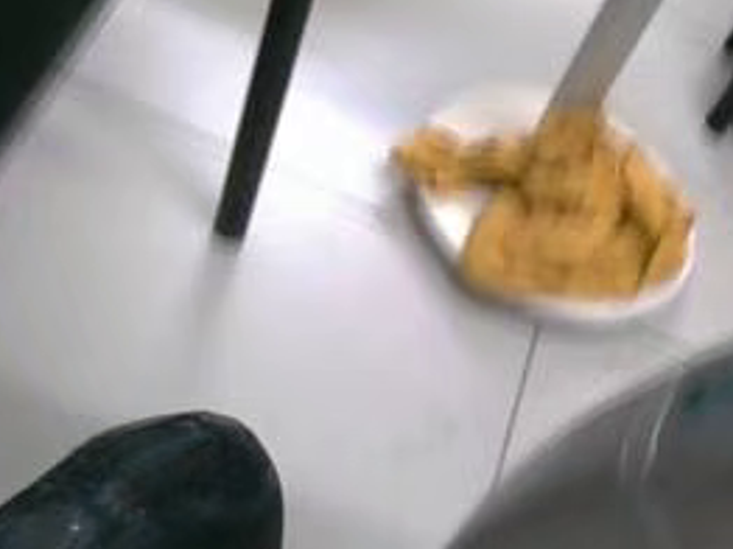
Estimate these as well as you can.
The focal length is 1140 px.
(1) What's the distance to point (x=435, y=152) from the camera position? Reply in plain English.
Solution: From the viewpoint of this photo, point (x=435, y=152) is 121.5 centimeters away.
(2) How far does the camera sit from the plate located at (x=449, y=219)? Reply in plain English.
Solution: Along the camera's viewing axis, the plate located at (x=449, y=219) is 118.0 centimeters out.
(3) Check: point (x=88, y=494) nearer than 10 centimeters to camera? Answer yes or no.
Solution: yes
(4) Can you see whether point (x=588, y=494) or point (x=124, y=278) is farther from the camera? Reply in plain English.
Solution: Given point (x=588, y=494) and point (x=124, y=278), the farther one from the lens is point (x=124, y=278).
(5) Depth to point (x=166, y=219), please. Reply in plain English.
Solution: Relative to the camera, point (x=166, y=219) sits at a depth of 111.4 centimeters.
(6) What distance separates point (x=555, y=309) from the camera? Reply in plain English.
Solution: From where the picture was taken, point (x=555, y=309) is about 114.4 centimeters away.
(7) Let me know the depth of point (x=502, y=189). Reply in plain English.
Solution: The distance between the lens and point (x=502, y=189) is 121.6 centimeters.
